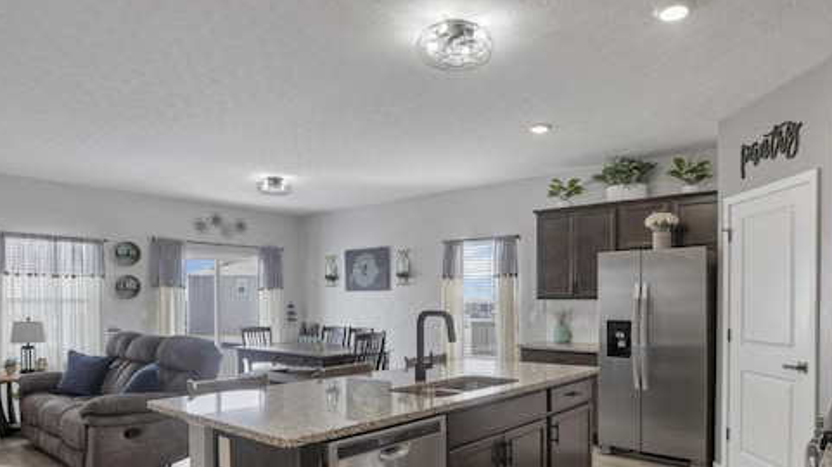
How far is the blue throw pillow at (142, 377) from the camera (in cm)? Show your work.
Edge pixels: (123, 388), (163, 388)
Actual span ≈ 32.6 cm
Span in the image = 163 - 123 = 40 px
Focal length ≈ 540 px
Distance from the camera = focal length * actual span / span in the image = 540 * 32.6 / 40 = 440.1 cm
